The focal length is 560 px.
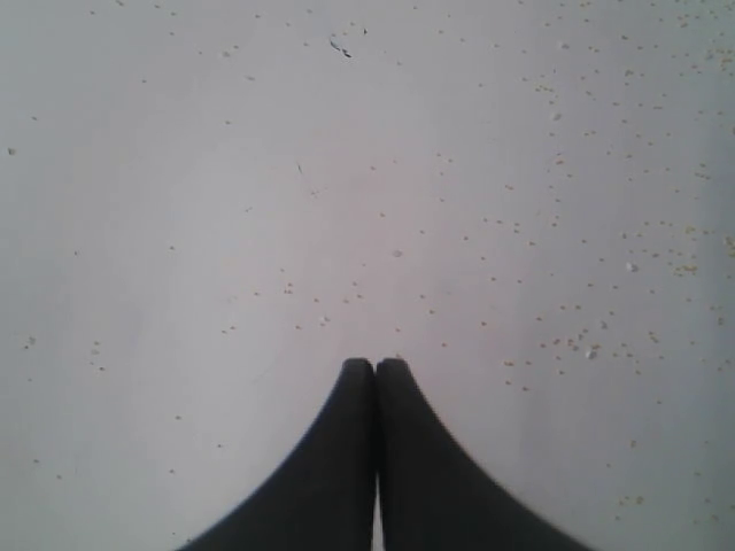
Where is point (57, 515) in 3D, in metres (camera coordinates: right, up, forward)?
(-0.160, -0.139, 0.298)

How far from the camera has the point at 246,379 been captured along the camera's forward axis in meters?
0.297

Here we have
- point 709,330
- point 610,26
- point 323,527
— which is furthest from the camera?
point 610,26

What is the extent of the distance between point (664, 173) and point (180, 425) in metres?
0.282

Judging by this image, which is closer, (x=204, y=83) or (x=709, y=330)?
(x=709, y=330)

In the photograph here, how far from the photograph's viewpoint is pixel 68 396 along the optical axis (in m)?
0.303

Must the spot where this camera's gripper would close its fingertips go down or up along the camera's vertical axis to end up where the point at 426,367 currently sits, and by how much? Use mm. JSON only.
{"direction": "down", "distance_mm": 29}

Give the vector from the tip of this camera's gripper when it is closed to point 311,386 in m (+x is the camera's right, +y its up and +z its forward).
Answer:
(-0.030, -0.039, 0.175)

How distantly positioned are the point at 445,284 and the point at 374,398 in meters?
0.203

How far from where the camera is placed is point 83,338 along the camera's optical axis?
12.01 inches

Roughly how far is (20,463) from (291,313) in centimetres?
16.3

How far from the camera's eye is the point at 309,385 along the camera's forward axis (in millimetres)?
294

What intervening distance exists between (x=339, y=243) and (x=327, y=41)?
0.113m

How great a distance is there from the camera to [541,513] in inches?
11.04

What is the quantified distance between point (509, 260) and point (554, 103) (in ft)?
0.285

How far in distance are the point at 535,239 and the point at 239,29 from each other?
199 mm

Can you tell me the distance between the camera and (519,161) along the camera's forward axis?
30.0 cm

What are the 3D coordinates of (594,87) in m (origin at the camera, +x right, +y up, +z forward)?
(0.121, 0.086, 0.301)

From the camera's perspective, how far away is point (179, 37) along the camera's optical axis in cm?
32.0

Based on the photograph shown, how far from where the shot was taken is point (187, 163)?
0.311m

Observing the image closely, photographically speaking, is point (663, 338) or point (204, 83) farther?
point (204, 83)

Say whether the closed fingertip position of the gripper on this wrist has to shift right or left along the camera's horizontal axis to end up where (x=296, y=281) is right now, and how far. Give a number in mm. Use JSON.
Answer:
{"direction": "left", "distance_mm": 38}

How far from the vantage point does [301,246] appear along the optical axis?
30.2cm

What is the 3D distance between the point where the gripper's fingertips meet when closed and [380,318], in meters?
0.176

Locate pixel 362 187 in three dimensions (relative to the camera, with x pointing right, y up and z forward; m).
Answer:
(-0.002, 0.034, 0.303)

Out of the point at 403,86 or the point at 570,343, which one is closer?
the point at 570,343

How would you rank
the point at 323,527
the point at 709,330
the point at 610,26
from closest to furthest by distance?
the point at 323,527, the point at 709,330, the point at 610,26
